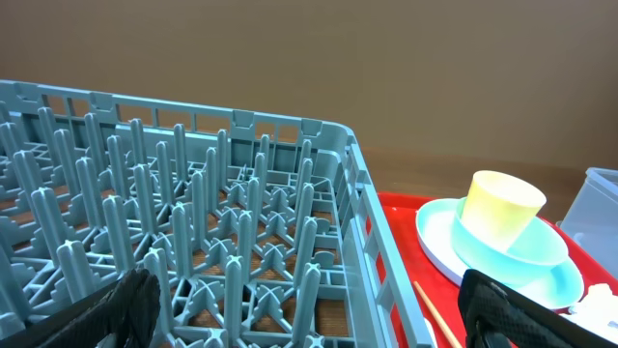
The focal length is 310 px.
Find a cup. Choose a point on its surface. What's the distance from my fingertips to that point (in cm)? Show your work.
Where the fingertips would meet: at (306, 285), depth ≈ 9.5 cm
Cup: at (500, 209), depth ≈ 33.7 cm
Forward = object depth - fingertip depth = 33.7 - 9.5 = 24.2 cm
Right of the fingertips ≈ 20.8 cm
Down from the fingertips ≈ 0.4 cm
Straight-line distance = √(forward² + right² + down²) = √(24.2² + 20.8² + 0.4²) = 31.9 cm
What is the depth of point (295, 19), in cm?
52.0
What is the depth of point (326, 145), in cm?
44.3
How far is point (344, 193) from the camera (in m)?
0.38
